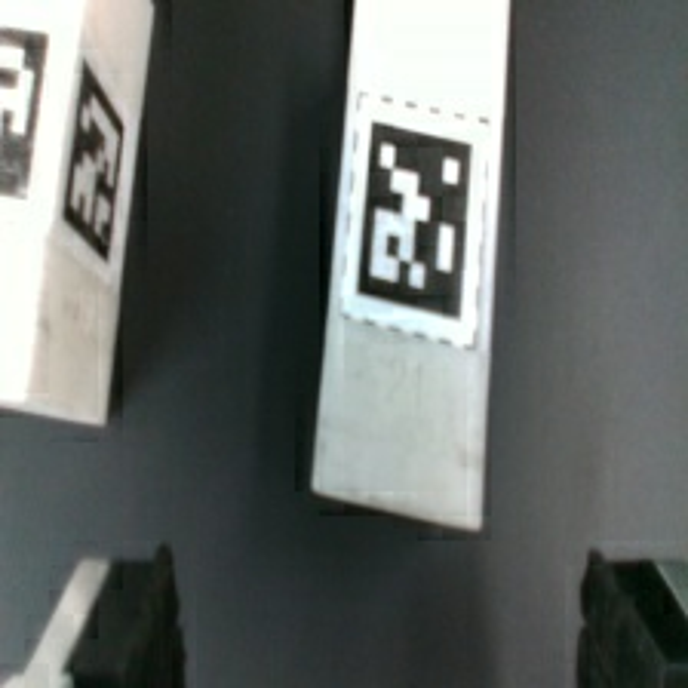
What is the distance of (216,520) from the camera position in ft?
0.375

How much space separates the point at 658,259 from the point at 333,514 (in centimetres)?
8.9

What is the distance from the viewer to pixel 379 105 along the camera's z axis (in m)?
0.094

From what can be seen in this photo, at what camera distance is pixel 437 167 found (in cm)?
9.3

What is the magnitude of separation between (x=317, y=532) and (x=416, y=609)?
25mm

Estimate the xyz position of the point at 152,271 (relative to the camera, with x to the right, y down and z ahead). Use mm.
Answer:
(-49, -9, 120)

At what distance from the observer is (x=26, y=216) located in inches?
3.56

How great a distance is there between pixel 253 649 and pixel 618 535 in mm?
87

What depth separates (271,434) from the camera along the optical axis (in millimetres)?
117

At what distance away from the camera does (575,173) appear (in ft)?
0.410

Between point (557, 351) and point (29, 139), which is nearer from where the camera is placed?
point (29, 139)

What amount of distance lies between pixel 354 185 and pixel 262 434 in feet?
0.144

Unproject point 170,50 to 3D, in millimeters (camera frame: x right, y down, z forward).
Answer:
(-46, -42, 127)

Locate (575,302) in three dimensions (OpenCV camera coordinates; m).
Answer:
(0.057, -0.005, 0.121)

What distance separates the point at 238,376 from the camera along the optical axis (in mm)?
118

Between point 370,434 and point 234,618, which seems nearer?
point 370,434

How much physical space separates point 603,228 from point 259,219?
0.087 m

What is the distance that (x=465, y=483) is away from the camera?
3.42 inches

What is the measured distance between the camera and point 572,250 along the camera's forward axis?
0.123m

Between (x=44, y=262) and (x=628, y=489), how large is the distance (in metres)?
0.129

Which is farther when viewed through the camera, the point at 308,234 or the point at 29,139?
the point at 308,234
